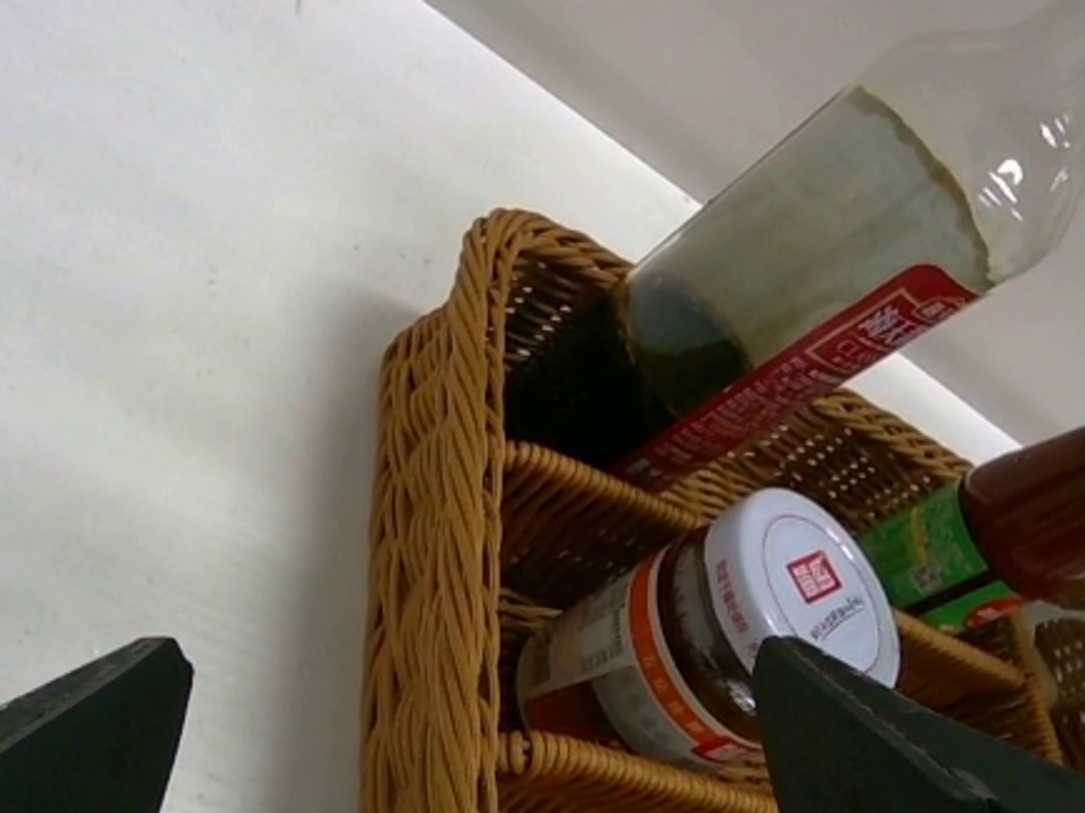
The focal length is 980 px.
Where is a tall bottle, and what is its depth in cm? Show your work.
Position in the image: (928, 186)
Edge pixels: (840, 96), (992, 285)
Apparent size = sqrt((992 - 840)^2 + (285 - 96)^2) = 243 px
Actual size: about 6.0 cm
Depth = focal length * actual size / apparent size = 980 * 6.0 / 243 = 24.2 cm
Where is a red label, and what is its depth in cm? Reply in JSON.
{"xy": [918, 298], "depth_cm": 23.5}
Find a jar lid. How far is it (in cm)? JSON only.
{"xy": [791, 576], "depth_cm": 24.1}
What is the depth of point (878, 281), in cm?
23.6
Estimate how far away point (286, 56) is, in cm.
38.5
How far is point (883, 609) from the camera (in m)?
0.260
